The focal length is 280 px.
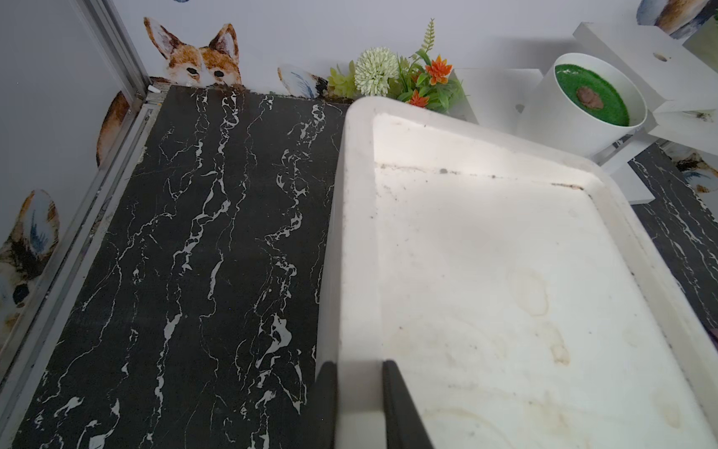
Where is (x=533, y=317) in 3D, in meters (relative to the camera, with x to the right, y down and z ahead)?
(0.089, 0.044, 0.143)

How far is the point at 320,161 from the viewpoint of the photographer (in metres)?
0.472

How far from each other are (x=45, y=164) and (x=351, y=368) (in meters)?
0.501

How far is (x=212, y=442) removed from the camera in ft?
0.934

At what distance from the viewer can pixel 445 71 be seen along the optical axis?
0.334 m

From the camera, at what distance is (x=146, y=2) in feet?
1.383

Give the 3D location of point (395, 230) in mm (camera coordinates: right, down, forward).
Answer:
(19, 3, 148)

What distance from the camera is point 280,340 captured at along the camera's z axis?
0.337 m

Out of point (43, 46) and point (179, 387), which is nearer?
point (179, 387)

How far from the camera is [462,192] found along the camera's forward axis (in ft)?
0.572

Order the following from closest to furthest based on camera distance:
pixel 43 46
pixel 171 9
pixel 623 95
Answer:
pixel 623 95 → pixel 43 46 → pixel 171 9

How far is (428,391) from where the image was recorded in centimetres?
12.1

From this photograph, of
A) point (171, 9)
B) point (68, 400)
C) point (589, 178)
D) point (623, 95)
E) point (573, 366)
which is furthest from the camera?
point (171, 9)

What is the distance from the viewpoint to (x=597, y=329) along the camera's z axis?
0.489ft

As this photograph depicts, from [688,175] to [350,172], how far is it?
0.898 m

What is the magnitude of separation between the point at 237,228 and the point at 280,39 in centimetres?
31.8

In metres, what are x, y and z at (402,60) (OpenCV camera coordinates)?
(0.069, -0.246, 0.442)

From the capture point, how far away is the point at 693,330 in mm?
150

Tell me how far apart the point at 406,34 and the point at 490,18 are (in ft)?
0.499

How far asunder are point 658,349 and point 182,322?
0.410 meters

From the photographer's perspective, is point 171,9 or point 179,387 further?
point 171,9

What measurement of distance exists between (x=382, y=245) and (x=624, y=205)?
0.580 ft

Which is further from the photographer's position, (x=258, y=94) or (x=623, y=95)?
(x=258, y=94)
